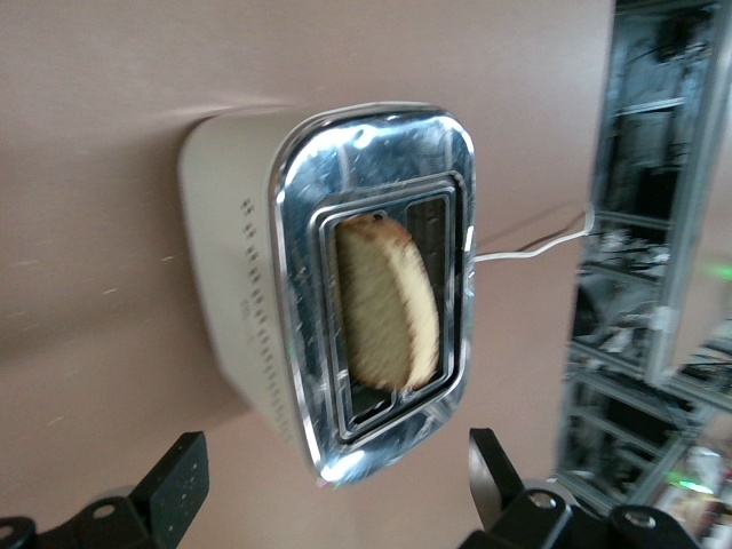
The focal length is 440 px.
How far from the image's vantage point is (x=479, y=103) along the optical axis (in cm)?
53.7

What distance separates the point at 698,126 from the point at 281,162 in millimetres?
1252

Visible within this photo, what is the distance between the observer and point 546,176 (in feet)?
2.188

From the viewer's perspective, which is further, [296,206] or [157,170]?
[157,170]

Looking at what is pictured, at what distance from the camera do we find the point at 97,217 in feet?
1.060

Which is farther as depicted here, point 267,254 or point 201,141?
point 201,141

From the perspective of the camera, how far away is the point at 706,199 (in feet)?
3.732

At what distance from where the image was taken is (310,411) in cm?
26.2

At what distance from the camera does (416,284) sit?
0.781 feet

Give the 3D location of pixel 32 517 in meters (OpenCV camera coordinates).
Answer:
(-0.267, 0.192, 0.350)

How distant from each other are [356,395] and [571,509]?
0.204 metres

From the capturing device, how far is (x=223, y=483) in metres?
0.453

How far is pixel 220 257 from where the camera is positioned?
0.301 metres

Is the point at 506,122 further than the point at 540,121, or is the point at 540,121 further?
the point at 540,121

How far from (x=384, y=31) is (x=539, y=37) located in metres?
0.261

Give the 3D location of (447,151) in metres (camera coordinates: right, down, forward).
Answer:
(0.049, -0.077, 0.272)

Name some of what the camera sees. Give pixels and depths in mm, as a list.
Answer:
- bread [384, 303]: 246 mm
- toaster [246, 287]: 273 mm

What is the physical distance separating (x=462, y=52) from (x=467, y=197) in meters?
0.288
